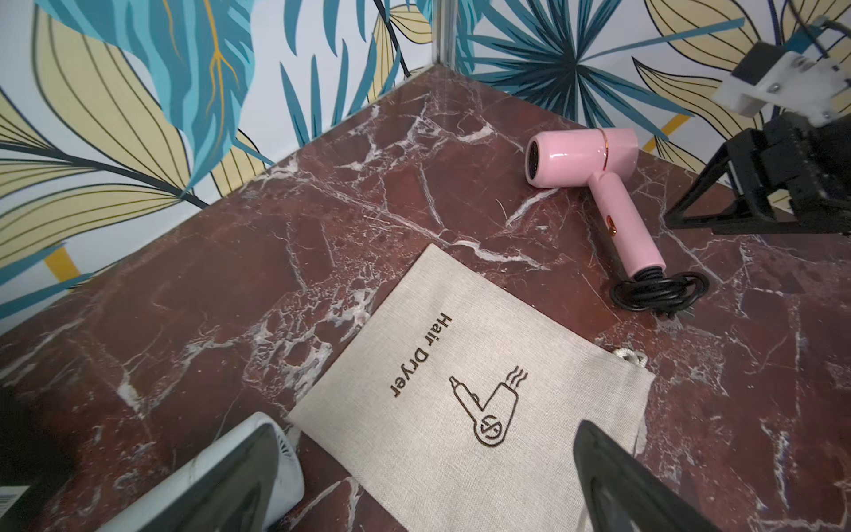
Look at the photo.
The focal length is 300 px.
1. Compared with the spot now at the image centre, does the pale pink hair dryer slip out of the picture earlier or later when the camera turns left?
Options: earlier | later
earlier
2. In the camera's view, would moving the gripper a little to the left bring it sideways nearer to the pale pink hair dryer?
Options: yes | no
no
